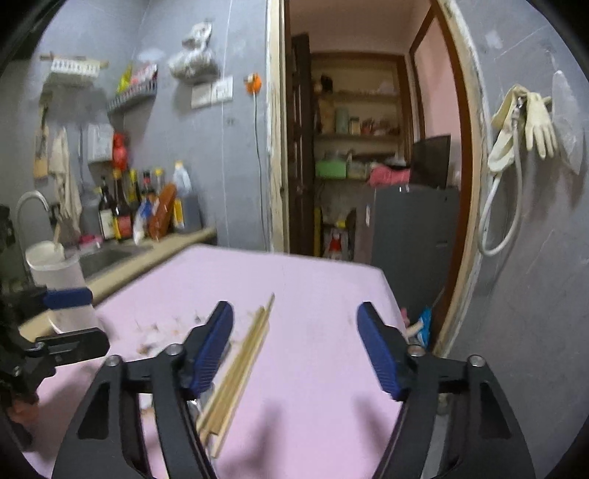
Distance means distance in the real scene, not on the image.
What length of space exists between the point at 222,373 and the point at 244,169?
0.639 m

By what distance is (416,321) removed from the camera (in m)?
1.107

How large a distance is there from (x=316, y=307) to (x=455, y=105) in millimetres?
1276

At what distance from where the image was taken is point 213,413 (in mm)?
152

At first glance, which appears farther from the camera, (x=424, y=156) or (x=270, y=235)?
(x=424, y=156)

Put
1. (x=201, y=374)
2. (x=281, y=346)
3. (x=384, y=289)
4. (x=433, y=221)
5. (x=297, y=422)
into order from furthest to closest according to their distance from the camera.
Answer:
(x=433, y=221) > (x=384, y=289) > (x=281, y=346) > (x=297, y=422) > (x=201, y=374)

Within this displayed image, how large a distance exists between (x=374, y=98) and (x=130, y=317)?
84.26 inches

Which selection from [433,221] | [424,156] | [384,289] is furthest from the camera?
[424,156]

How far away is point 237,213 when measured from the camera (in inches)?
29.85

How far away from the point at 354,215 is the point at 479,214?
102.3 cm

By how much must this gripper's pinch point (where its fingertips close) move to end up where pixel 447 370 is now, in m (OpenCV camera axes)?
(0.054, 0.008, -0.072)

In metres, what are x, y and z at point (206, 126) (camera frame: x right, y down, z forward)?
(-0.302, -0.422, 0.678)

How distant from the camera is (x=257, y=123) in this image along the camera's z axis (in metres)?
0.650

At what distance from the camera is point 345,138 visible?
1750mm

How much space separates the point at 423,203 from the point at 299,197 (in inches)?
29.65

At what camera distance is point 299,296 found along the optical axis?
351 millimetres

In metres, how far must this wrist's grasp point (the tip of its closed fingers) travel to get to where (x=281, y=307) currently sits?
0.201

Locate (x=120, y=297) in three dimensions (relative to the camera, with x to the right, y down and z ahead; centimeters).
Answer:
(-32.1, 9.7, 32.7)

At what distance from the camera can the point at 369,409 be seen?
15.4 centimetres

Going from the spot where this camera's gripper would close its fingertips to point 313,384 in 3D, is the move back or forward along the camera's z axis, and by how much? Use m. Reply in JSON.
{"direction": "forward", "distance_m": 0.061}

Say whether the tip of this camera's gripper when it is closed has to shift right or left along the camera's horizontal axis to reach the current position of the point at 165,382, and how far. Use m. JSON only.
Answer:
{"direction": "left", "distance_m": 0.041}

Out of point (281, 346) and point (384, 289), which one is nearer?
point (281, 346)

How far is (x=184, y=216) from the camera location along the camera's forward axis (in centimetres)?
68.8

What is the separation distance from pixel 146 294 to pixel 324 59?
2234mm

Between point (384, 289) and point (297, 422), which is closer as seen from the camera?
point (297, 422)

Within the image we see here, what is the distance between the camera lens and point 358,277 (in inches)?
16.12

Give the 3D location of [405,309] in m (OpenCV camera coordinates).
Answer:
(0.621, 0.349, 1.102)
